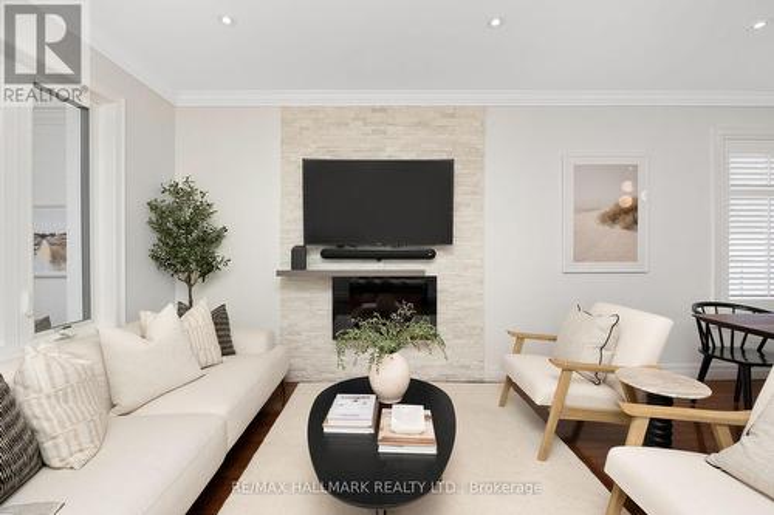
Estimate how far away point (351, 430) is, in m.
1.790
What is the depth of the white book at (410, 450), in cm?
163.4
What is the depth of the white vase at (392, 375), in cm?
208.8
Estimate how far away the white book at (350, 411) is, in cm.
189.1
